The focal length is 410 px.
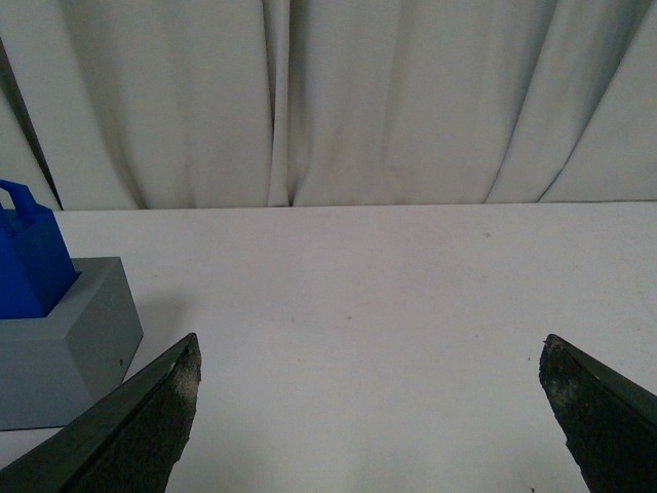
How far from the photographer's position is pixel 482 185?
59.1cm

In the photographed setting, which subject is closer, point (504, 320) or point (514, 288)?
point (504, 320)

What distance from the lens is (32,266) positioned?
0.249 m

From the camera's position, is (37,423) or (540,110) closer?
(37,423)

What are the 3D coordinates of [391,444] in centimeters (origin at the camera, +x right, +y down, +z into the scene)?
(4.2, 13.0, 27.5)

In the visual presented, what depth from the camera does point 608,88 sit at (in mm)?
481

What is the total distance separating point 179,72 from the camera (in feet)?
1.582

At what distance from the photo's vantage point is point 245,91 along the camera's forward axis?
19.29 inches

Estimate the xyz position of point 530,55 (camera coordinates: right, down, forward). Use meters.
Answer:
(0.236, -0.230, 0.476)

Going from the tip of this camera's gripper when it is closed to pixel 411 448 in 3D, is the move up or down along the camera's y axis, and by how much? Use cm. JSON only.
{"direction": "down", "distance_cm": 10.9}

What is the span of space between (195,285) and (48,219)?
18.4 cm

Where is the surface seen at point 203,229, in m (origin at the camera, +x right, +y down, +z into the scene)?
(-0.168, -0.029, 0.547)

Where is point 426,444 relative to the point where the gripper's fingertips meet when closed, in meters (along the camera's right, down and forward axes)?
(0.058, 0.108, 0.175)

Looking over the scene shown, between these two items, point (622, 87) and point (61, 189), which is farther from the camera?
point (61, 189)

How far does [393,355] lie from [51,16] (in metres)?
0.491

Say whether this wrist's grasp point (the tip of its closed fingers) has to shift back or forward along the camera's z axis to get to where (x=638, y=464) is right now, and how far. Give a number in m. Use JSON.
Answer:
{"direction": "back", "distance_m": 0.028}

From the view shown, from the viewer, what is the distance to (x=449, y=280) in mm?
444

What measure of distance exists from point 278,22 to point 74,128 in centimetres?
28.7

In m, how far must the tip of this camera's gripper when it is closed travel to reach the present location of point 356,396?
0.227

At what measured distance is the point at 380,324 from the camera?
382 millimetres

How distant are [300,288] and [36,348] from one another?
0.238m

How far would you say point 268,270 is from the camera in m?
0.459

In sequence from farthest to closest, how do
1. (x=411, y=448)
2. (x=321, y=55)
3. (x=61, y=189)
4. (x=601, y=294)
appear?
(x=61, y=189), (x=321, y=55), (x=601, y=294), (x=411, y=448)

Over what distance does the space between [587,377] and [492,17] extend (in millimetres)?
486

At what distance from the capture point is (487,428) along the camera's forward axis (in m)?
0.285

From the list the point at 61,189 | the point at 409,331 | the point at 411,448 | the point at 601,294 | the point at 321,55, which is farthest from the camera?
the point at 61,189

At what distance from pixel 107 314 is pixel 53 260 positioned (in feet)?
0.179
